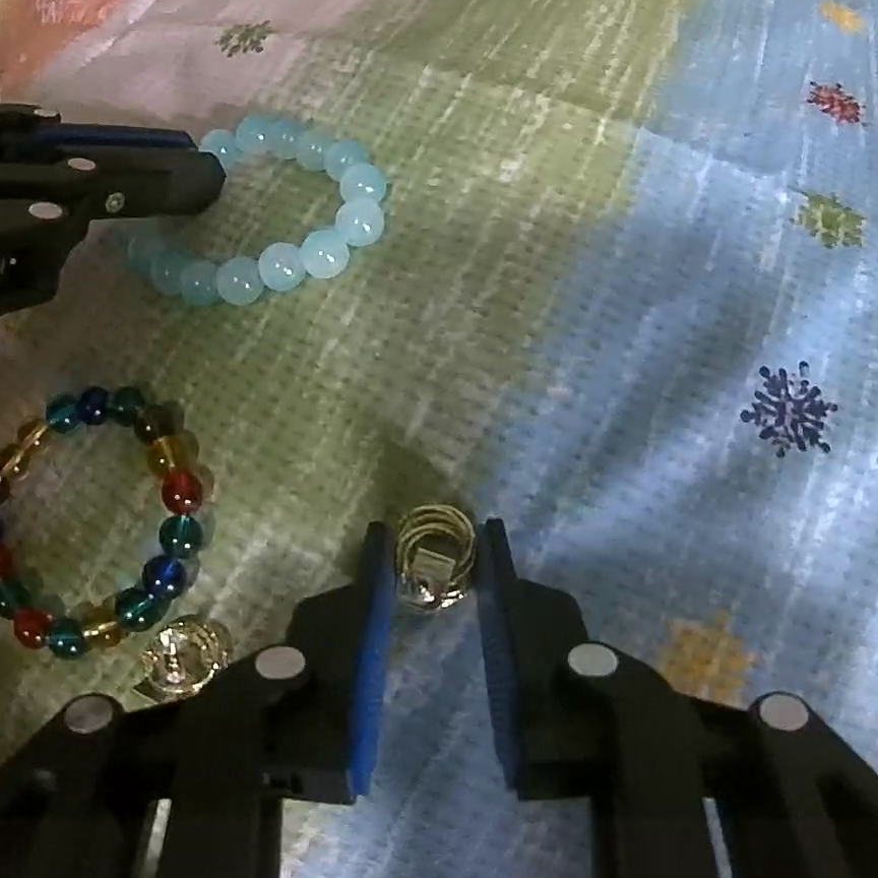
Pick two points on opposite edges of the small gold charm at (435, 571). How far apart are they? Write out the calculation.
Physical size ≈ 2.1 cm
Opposite edges: (435, 504), (435, 610)
Size in pixels = 610 - 504 = 106 px
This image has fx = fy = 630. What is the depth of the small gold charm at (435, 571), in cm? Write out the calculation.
Depth = focal length × physical size / size in pixels = 630 × 2.1 / 106 = 12.5 cm
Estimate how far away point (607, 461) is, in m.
0.123
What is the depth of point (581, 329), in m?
0.134
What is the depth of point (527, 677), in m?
0.075
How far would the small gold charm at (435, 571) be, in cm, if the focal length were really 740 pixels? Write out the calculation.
Depth = focal length × physical size / size in pixels = 740 × 2.1 / 106 = 14.7 cm
